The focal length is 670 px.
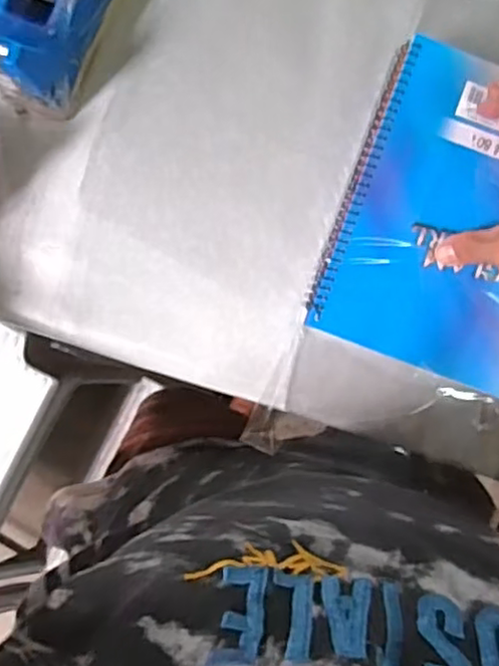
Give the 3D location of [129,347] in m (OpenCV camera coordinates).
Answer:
(-0.084, 0.008, 0.486)

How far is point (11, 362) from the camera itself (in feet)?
3.00

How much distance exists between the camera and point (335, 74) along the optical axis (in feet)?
1.52

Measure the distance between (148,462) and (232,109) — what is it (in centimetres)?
27.7

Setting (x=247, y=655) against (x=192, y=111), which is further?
(x=192, y=111)

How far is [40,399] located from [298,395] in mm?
543

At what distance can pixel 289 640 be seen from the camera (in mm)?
229

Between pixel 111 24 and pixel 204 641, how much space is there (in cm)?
41.0

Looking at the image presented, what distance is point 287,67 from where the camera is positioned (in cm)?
46.8

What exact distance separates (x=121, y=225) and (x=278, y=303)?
12.4 centimetres

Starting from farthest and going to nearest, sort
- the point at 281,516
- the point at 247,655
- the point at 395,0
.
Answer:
the point at 395,0
the point at 281,516
the point at 247,655

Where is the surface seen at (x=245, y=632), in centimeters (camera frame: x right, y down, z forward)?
(0.0, 10.0, 23.5)

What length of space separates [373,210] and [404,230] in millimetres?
23

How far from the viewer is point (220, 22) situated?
0.47m

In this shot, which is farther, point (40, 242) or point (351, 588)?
point (40, 242)

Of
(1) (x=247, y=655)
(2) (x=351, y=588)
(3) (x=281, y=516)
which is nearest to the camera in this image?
(1) (x=247, y=655)

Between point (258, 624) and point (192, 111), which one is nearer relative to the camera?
point (258, 624)

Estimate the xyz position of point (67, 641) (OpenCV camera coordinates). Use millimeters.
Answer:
(-65, 112, 259)

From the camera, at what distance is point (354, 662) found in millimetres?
213

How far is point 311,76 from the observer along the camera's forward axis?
0.47 m

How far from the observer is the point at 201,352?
0.48 metres

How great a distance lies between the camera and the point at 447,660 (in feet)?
0.76

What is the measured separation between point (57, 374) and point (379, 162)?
0.63 m
